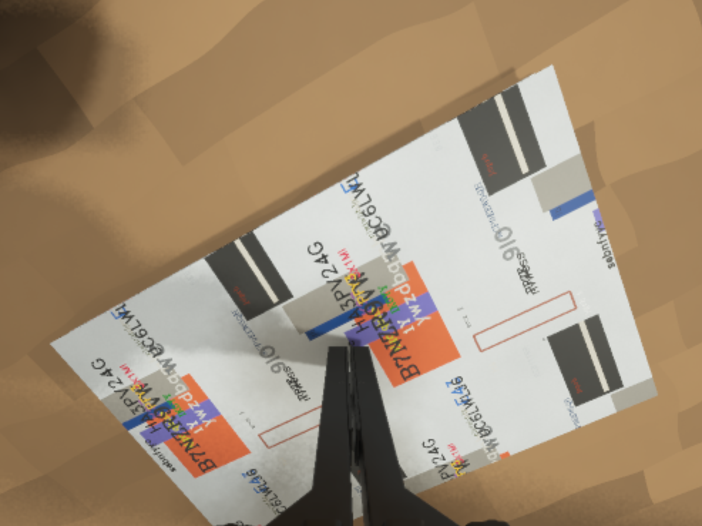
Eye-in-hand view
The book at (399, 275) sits 110 millimetres from the camera.
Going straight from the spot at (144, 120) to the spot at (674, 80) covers 170 millimetres.
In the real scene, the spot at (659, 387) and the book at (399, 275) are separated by 125 millimetres, point to point.
